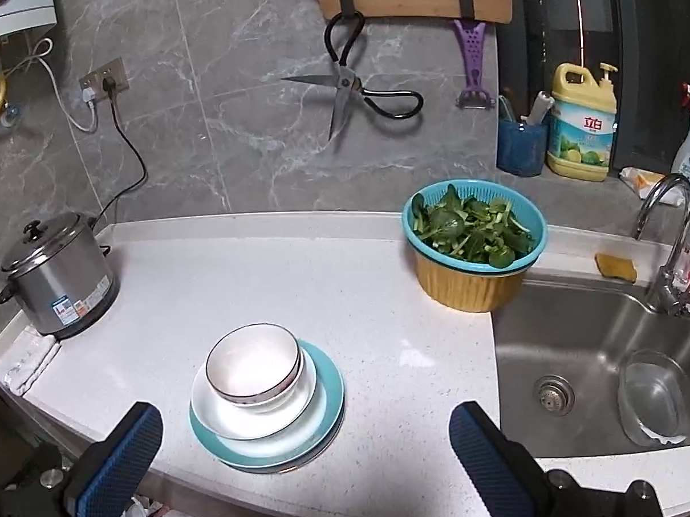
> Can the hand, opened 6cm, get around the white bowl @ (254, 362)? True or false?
False
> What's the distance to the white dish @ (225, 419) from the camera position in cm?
38.8cm
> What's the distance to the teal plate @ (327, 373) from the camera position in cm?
46.9cm
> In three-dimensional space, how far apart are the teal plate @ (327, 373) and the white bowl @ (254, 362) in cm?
11.3cm
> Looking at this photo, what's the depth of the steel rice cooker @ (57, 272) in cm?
58.5cm
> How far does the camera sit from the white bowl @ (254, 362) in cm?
40.5cm
